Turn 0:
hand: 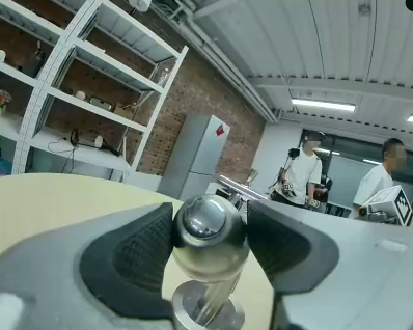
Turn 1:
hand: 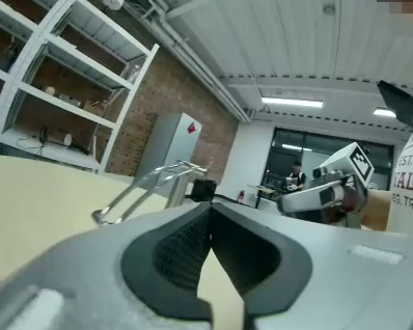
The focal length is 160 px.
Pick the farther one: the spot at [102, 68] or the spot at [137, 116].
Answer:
the spot at [137, 116]
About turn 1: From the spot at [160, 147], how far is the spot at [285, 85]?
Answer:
8 ft
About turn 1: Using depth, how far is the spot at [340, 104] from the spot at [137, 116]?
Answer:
13 ft
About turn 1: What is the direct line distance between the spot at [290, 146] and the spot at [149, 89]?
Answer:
13 ft
